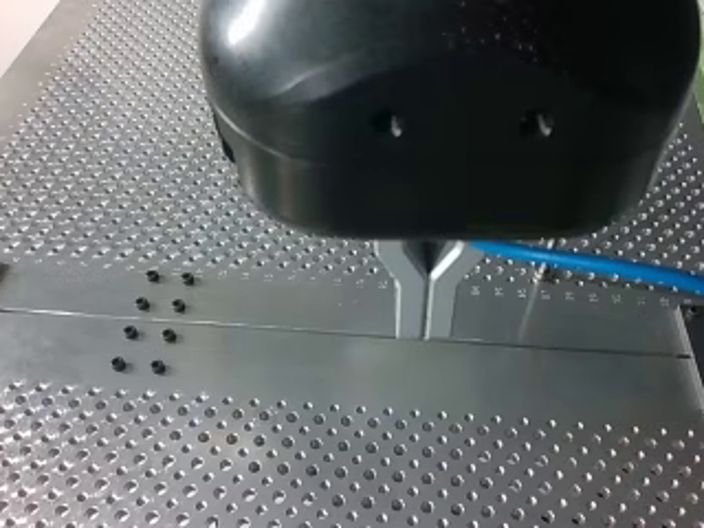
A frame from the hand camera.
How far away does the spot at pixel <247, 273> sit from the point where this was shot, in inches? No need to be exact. About 23 inches.
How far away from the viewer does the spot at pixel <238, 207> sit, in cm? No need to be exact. About 64 centimetres.
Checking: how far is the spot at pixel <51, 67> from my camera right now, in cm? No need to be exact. About 80 centimetres.
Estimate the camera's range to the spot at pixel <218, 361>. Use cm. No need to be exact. About 52 centimetres.
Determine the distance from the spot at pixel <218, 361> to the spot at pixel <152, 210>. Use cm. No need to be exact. About 19 centimetres.
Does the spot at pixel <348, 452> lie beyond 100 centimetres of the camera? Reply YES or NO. NO.
